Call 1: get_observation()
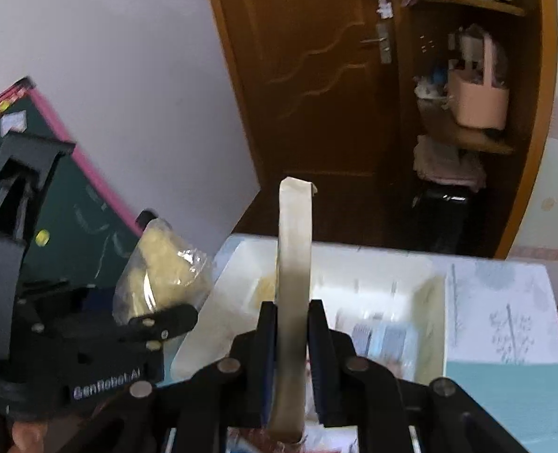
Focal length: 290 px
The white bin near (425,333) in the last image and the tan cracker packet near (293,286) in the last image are 31.6 cm apart.
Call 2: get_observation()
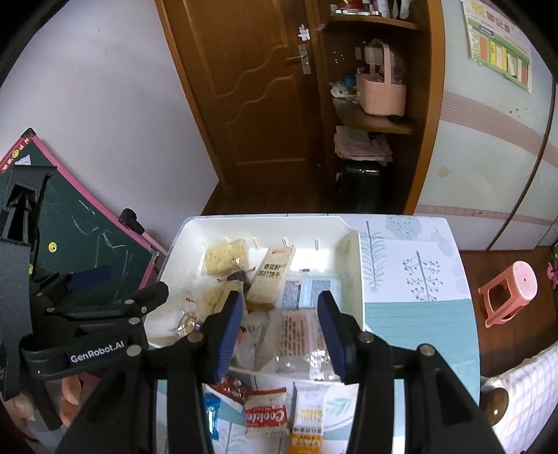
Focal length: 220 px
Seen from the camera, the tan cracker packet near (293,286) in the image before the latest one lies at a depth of 11.3 cm.
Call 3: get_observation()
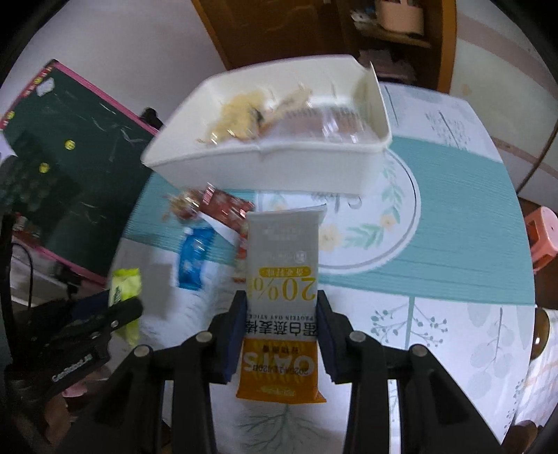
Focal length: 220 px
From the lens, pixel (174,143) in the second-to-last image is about 109.0 cm away.
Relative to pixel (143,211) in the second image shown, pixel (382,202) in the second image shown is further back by 18.6 cm.
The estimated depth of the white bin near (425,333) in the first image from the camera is 33.3 cm.
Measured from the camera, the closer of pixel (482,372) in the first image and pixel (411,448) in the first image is pixel (411,448) in the first image.
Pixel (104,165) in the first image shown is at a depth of 80.2 cm.
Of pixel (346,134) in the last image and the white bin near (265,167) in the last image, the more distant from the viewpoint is the white bin near (265,167) in the last image.
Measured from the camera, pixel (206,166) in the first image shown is 130.9 cm away.
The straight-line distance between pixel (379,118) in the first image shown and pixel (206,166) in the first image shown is 86.7 cm.
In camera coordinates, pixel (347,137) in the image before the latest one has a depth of 101.3 cm.
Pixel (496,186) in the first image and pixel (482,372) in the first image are 77.7 cm apart.
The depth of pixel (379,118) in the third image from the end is 128.1 cm.
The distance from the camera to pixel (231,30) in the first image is 119.8 cm.
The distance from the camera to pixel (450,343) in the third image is 13.8 cm.
